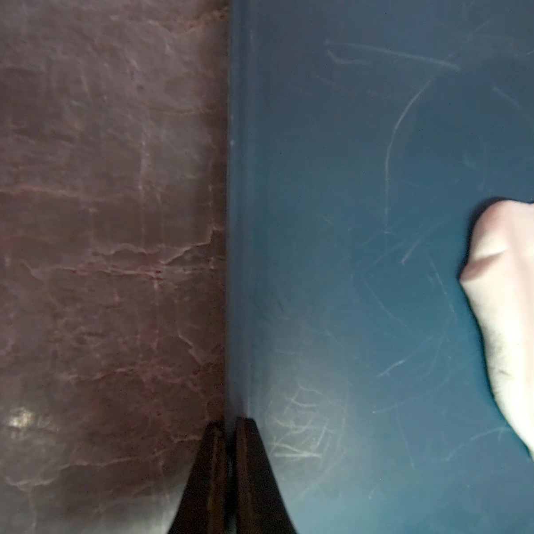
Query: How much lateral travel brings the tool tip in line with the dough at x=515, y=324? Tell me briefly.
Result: Best guess: 10.2 cm right.
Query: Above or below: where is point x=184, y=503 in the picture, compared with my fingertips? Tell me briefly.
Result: Point x=184, y=503 appears below the fingertips in the picture.
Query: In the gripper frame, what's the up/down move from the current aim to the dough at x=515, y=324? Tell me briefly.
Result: A correction of 2.2 cm up.
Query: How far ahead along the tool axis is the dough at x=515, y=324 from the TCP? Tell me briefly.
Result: 2.4 cm more.
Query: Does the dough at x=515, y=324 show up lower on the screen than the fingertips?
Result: No.
